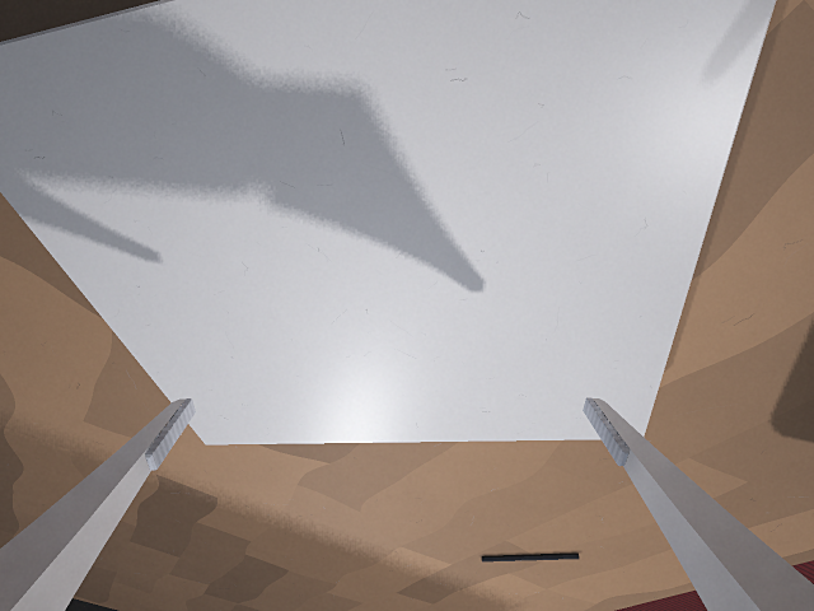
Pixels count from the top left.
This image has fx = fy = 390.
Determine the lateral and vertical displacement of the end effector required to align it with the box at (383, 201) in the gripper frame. Left: 2 mm, up: 47 mm.
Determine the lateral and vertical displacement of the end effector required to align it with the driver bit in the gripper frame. Right: 110 mm, down: 255 mm.
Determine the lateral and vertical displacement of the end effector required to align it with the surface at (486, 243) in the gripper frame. Right: 32 mm, up: 33 mm.
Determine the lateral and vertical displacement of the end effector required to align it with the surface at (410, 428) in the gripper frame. Right: 8 mm, down: 73 mm.
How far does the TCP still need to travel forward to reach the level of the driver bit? Roughly 110 mm.
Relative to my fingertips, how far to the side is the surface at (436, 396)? Right: 20 mm.
